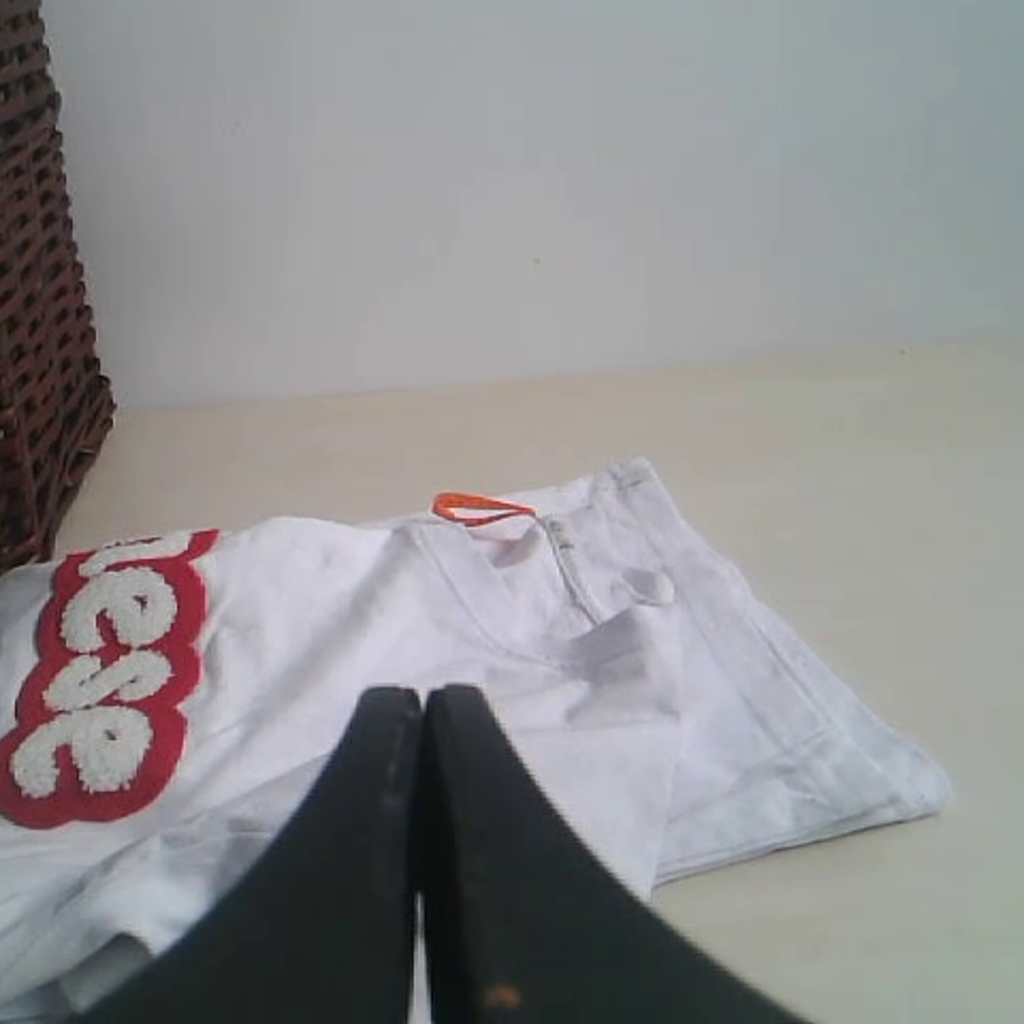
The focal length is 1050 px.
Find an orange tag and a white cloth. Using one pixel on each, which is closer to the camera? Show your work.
Orange tag: at (451, 506), depth: about 54.5 cm
White cloth: at (679, 724), depth: about 39.9 cm
Comparison: 39.9 < 54.5
Answer: white cloth
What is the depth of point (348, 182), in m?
0.637
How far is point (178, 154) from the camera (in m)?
0.622
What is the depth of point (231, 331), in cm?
68.6
